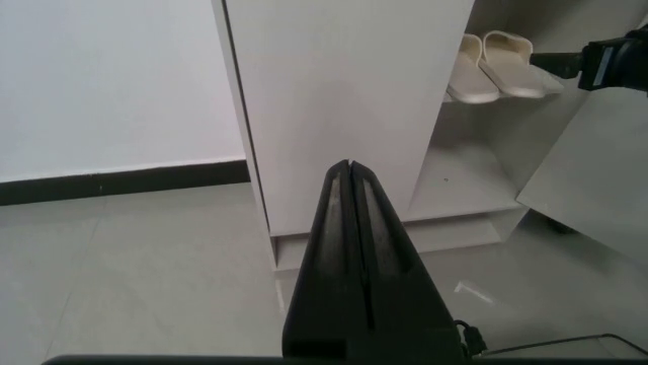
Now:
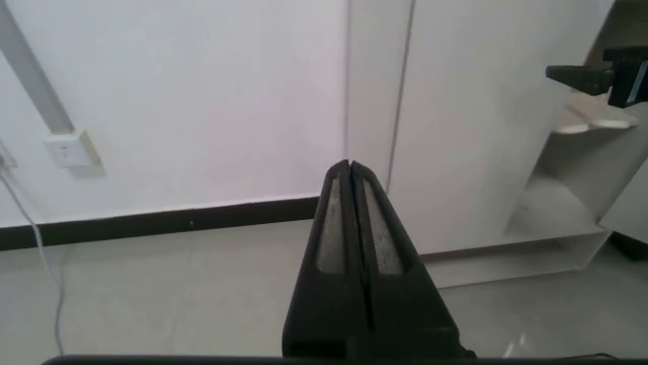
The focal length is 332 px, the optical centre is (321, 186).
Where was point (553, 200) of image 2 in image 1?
[478, 171]
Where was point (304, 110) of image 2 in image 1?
[197, 66]
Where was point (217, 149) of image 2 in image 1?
[107, 110]
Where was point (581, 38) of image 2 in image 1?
out of view
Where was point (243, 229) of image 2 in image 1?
[157, 194]
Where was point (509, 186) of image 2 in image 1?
[400, 160]
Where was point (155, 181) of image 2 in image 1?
[47, 145]
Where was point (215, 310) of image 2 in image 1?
[114, 279]
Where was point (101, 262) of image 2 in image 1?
[4, 227]
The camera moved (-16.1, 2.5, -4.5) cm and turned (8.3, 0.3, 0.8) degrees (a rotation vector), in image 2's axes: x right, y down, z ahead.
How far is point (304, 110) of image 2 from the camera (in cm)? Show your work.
Same point in image 1: (197, 66)
Lens distortion: small
With the camera's turn undone = (197, 66) rotated by (-8.3, -0.3, -0.8) degrees = (199, 120)
Shift in x = 199 - 304 = -105 px
Pixels from centre = 199 - 321 = -122 px
Depth = (focal length × move right - pixels from centre × move ahead) / shift = (332 × (-16.1) - (-122) × (-4.5)) / (-105) = (-5345.2 - 549) / (-105) = -5894.2 / (-105) = 56.1 cm
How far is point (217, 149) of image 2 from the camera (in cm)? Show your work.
Same point in image 1: (107, 110)
Lens distortion: small
With the camera's turn undone = (107, 110) rotated by (-8.3, -0.3, -0.8) degrees = (108, 162)
Shift in x = 108 - 217 = -109 px
Pixels from centre = 108 - 321 = -213 px
Depth = (focal length × move right - pixels from centre × move ahead) / shift = (332 × (-16.1) - (-213) × (-4.5)) / (-109) = (-5345.2 - 958.5) / (-109) = -6303.7 / (-109) = 57.8 cm
